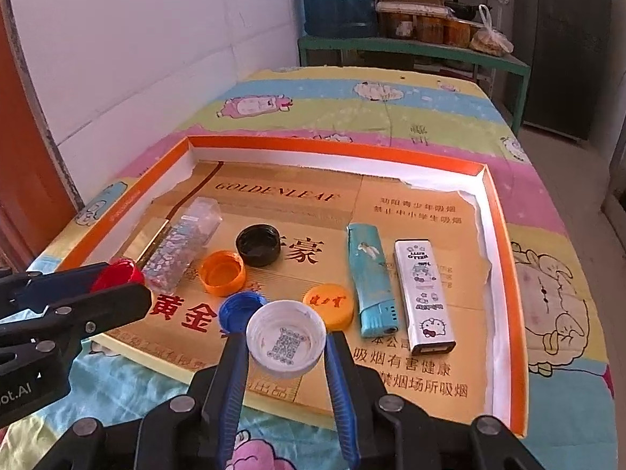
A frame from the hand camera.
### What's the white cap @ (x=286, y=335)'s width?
3.1 centimeters

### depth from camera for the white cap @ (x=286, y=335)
12.8 centimeters

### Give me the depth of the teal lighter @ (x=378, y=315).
17.4 centimeters

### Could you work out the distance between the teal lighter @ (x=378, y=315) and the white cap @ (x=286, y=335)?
6.9 centimeters

